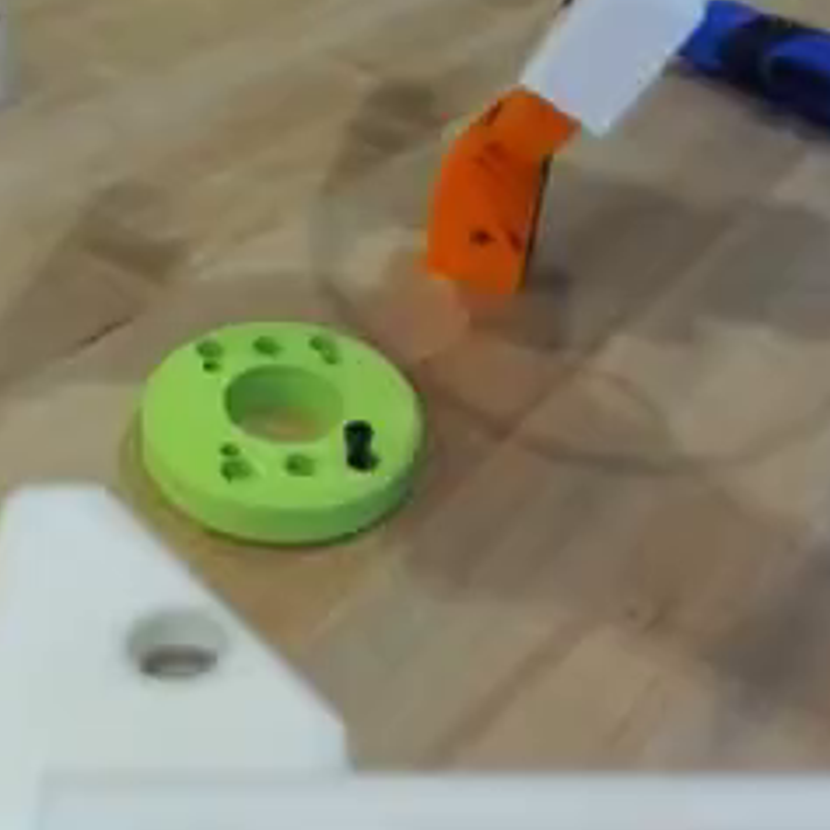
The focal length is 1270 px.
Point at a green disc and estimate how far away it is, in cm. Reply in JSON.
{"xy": [274, 404], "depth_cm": 42.0}
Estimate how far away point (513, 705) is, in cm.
34.2
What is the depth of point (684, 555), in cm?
39.2
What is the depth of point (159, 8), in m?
0.666
